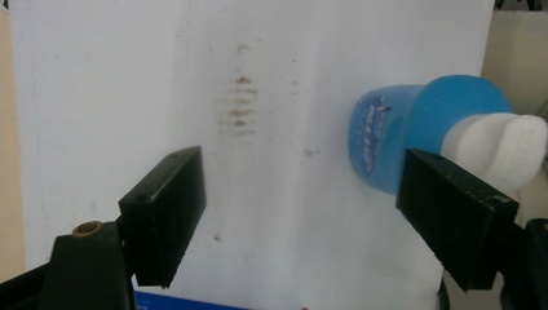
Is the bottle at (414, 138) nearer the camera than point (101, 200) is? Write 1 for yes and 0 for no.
1
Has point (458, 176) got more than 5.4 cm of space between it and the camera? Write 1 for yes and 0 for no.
1
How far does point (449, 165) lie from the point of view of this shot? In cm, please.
Approximately 8.8 cm.
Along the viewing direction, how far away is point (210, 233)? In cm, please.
That's 32.4 cm.
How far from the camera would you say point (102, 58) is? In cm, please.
Close to 30.4 cm.
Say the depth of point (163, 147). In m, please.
Approximately 0.314 m.
